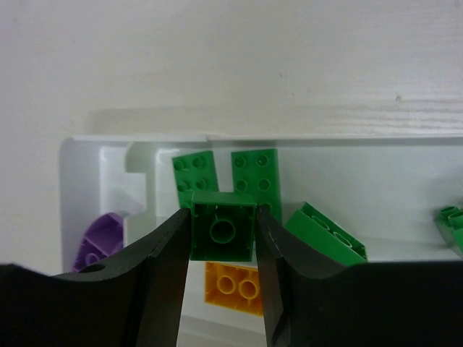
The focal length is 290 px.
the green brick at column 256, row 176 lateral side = right
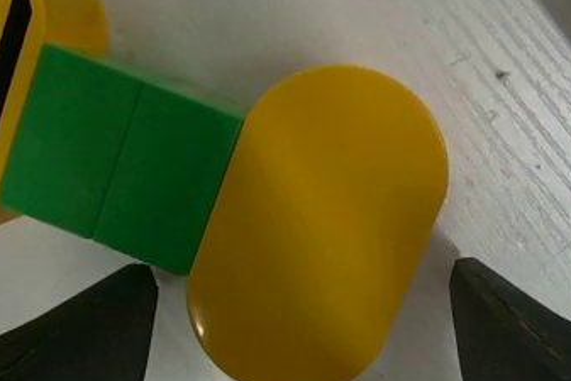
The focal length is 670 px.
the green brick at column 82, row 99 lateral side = left
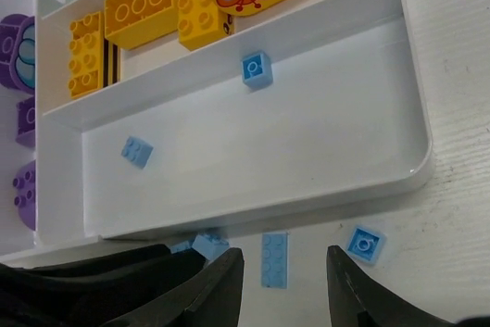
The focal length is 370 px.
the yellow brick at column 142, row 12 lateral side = left
